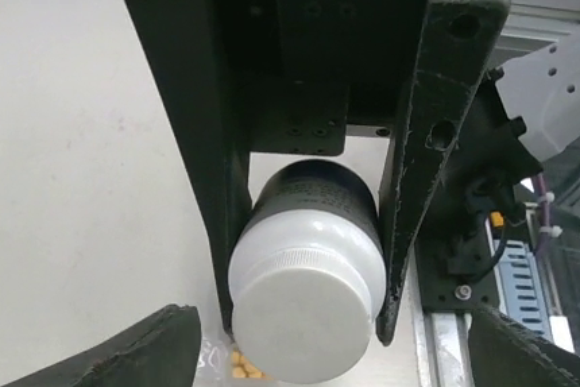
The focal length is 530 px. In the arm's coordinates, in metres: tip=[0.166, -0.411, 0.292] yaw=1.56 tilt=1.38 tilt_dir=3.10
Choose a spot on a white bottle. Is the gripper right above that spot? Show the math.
White bottle: at (308, 264)
Going straight down, the gripper lands at: (331, 317)
Gap right in the image ≈ -0.008 m
Gap up in the image ≈ 0.010 m
Image right, in the arm's axes = (cos(yaw), sin(yaw)) = (cos(1.56), sin(1.56)) = (0.011, 1.000)
Image up, in the arm's axes = (-sin(yaw), cos(yaw)) = (-1.000, 0.011)
Move = gap right * image right + gap up * image up = -0.008 * (0.011, 1.000) + 0.010 * (-1.000, 0.011) = (-0.010, -0.008) m
New position = tip + move = (0.166, -0.411) + (-0.010, -0.008) = (0.156, -0.419) m
Distance to move = sqrt((-0.010)^2 + (-0.008)^2) = 0.013 m
Lined up (within 0.02 m)? 0.013 < 0.02, so yes
